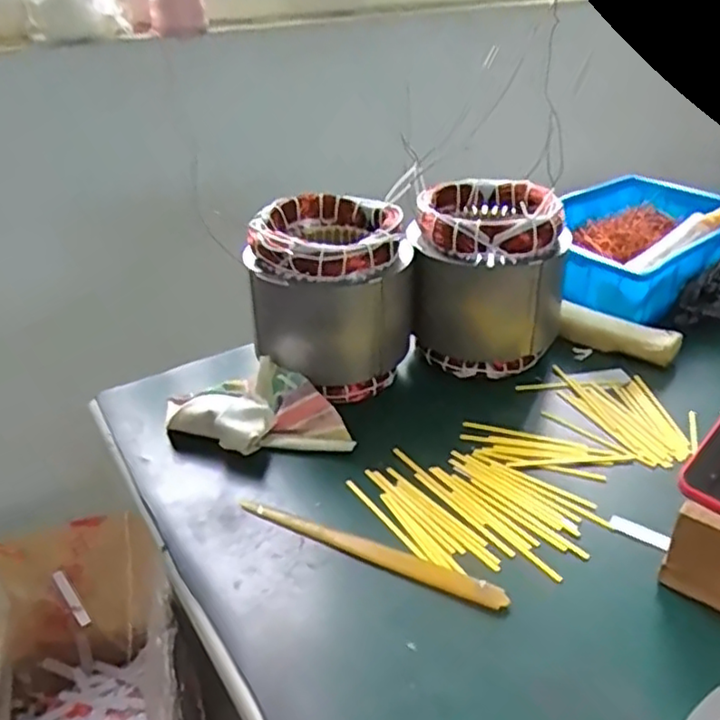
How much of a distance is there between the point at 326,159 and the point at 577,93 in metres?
0.57

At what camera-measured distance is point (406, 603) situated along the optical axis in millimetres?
453

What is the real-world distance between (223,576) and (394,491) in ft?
0.49

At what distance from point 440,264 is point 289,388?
7.07 inches

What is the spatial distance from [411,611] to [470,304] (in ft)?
0.98

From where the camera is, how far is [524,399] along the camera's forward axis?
646 millimetres

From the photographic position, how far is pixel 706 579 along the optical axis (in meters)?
0.44

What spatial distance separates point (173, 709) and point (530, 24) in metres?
1.37

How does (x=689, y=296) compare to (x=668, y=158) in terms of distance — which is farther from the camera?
(x=668, y=158)

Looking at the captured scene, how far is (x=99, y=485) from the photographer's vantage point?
3.519 ft

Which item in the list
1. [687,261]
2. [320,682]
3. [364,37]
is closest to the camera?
[320,682]

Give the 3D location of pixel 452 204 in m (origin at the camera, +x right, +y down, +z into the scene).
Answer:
(0.096, -0.160, 0.684)

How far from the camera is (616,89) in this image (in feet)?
4.91

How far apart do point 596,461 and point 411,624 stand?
0.742ft

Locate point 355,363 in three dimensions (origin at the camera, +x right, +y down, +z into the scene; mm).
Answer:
(-5, 3, 618)

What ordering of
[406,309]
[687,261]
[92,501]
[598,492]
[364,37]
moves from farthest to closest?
[364,37]
[92,501]
[687,261]
[406,309]
[598,492]

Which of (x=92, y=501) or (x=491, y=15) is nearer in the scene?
(x=92, y=501)

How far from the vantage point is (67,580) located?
37.15 inches

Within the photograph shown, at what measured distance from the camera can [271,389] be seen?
61.1 centimetres

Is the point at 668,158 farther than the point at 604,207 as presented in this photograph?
Yes

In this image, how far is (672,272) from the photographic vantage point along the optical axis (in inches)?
28.60

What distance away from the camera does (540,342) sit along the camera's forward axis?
65.6 centimetres

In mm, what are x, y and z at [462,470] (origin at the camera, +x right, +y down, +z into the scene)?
(85, 92, 558)
